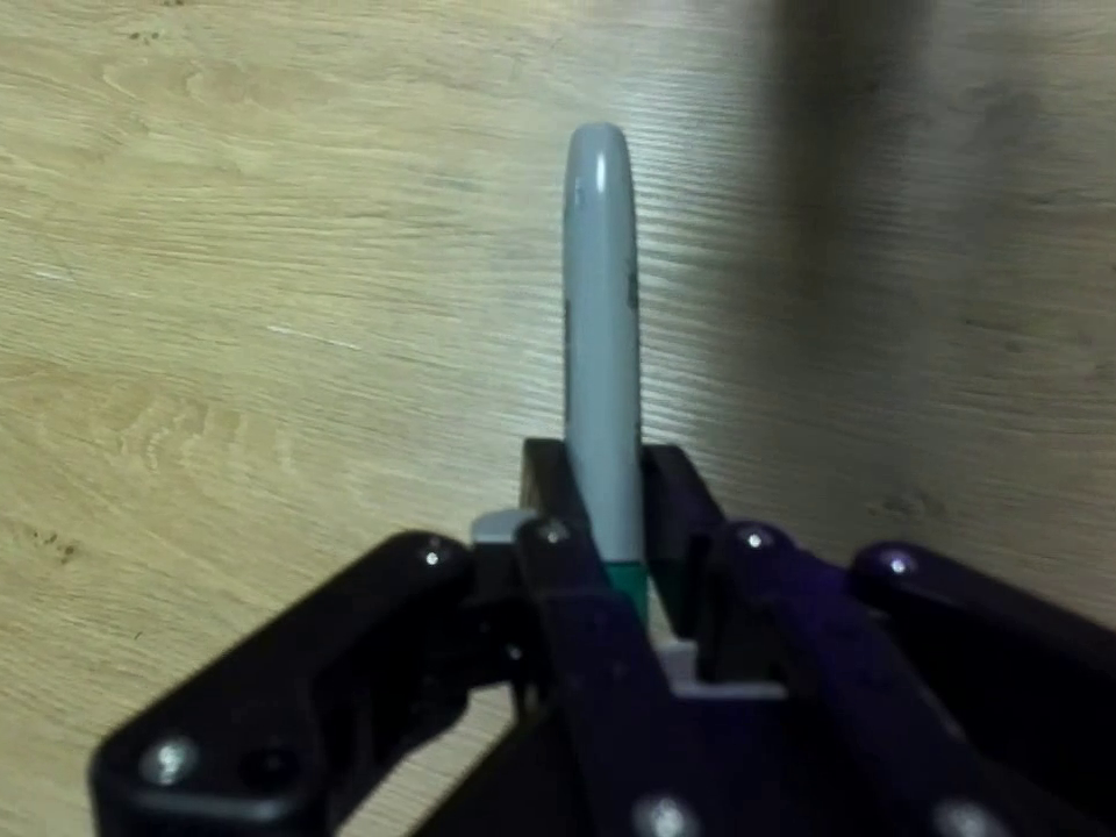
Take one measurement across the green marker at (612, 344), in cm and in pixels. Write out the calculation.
True size ~ 1.4 cm
Endpoints: (564, 345), (639, 344)
Apparent size = sqrt((639 - 564)**2 + (345 - 344)**2) = 75 px
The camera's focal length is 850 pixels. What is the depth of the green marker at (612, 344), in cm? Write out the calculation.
Depth = focal length * true size / apparent size = 850 * 1.4 / 75 = 15.9 cm
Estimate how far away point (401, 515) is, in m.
0.309
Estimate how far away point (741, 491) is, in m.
0.288
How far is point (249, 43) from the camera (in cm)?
40.8
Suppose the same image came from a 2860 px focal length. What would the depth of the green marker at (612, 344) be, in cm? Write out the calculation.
Depth = focal length * true size / apparent size = 2860 * 1.4 / 75 = 53.4 cm
